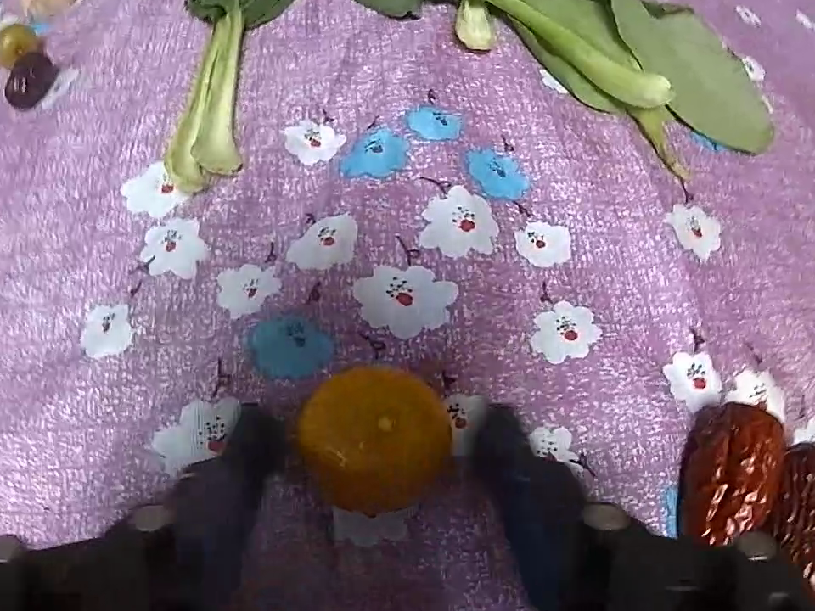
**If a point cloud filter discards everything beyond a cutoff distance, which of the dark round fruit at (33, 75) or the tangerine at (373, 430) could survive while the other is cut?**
the tangerine

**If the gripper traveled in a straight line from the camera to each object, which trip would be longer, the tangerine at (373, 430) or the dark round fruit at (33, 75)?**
the dark round fruit

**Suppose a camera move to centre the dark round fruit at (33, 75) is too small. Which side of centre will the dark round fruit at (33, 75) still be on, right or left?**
left

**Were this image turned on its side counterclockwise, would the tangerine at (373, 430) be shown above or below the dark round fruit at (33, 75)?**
above

